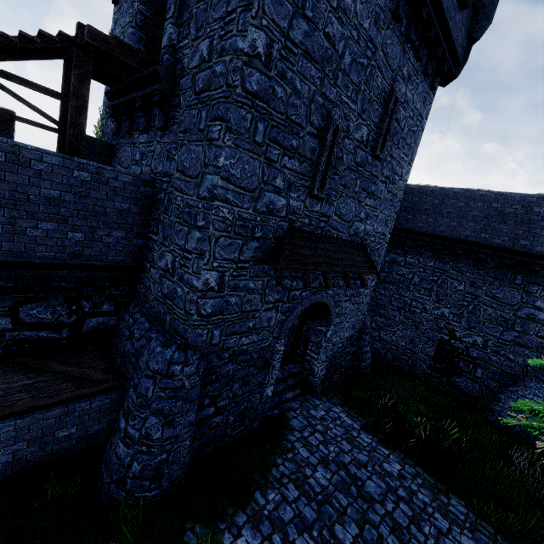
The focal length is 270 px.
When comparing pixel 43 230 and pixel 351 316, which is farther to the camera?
pixel 351 316

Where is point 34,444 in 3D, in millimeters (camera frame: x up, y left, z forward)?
(-3726, 5118, 5859)

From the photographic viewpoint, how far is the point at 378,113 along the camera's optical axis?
29.5 feet

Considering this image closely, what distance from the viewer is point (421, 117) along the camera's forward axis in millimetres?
11195

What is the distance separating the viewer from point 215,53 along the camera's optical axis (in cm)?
582

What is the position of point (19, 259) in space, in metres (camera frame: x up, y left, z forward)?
(0.28, 5.75, 6.18)

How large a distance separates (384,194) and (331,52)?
5729mm

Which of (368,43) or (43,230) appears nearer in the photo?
(43,230)

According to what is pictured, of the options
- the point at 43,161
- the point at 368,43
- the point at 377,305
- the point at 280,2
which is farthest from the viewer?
the point at 377,305

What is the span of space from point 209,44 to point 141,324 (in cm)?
696

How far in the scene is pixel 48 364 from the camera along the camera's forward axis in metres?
7.04

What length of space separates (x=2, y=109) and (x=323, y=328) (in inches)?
508

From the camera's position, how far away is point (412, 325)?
16.0 metres

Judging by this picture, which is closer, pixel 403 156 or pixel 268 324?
pixel 268 324

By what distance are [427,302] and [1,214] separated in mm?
17827

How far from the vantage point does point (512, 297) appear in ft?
42.8

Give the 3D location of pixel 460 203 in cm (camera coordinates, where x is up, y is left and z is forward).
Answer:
(356, -979, 1415)

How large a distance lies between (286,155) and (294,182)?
0.72m

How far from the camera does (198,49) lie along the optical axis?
6.31 meters

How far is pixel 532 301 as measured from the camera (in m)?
12.6

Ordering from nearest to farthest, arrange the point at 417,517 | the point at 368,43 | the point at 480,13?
the point at 417,517, the point at 368,43, the point at 480,13

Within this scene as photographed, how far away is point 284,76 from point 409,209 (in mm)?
12517

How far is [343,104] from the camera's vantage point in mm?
7668
